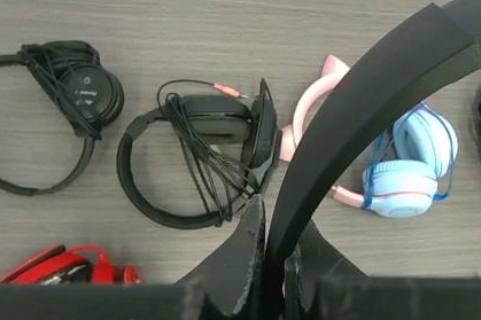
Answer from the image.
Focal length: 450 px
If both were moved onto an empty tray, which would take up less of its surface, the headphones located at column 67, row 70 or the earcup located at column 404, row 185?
the earcup
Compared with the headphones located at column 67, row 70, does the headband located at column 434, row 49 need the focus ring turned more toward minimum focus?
yes
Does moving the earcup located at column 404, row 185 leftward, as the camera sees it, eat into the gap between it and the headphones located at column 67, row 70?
yes
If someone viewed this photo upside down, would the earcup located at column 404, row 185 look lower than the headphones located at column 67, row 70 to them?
no
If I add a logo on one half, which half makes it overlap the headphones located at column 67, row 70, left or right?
left
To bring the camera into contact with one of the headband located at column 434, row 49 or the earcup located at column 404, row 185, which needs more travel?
the earcup
